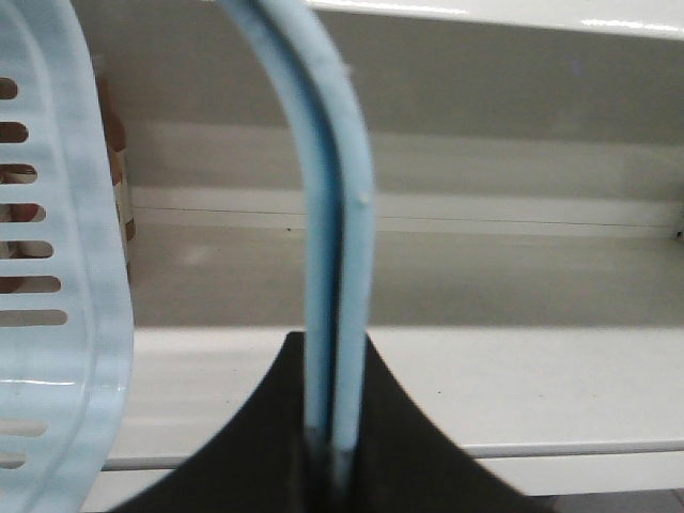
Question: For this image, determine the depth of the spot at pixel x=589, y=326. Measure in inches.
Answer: About 19.0 inches

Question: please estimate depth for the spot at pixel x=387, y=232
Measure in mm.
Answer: About 604 millimeters

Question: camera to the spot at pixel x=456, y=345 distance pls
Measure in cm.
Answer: About 44.2 centimeters

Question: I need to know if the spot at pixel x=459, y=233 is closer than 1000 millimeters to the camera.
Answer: Yes

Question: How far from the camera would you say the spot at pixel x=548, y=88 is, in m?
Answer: About 0.604 meters

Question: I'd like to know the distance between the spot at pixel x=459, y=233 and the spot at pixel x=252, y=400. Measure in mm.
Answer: About 542 millimeters

